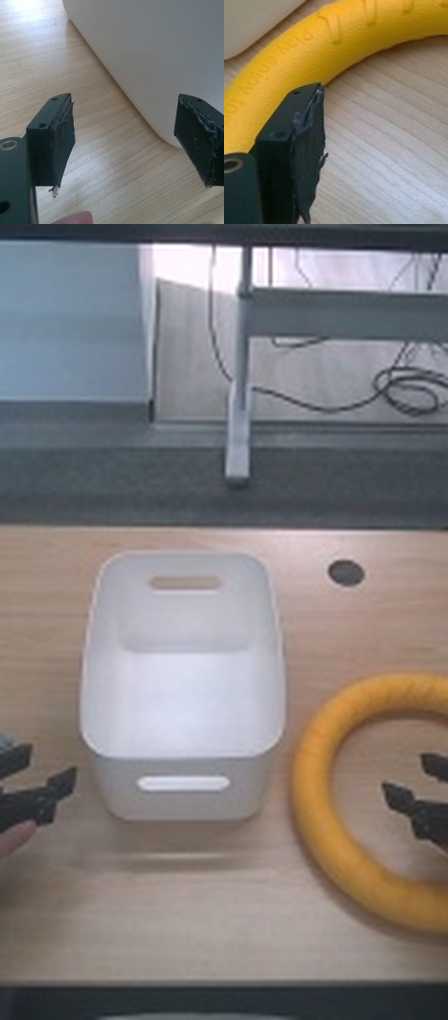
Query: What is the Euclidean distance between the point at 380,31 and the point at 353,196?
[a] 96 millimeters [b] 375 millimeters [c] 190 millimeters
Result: [a] 96 millimeters
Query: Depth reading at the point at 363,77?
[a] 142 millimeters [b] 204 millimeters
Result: [b] 204 millimeters
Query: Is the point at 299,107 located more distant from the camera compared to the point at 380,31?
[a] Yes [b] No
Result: [b] No
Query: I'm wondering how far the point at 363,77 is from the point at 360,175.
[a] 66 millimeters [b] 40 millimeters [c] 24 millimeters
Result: [a] 66 millimeters
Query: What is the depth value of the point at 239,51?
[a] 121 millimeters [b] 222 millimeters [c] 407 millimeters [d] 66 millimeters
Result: [b] 222 millimeters
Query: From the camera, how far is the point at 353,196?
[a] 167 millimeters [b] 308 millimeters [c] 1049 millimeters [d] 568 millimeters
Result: [a] 167 millimeters
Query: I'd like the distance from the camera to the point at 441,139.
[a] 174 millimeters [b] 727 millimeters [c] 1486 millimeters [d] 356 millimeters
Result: [a] 174 millimeters
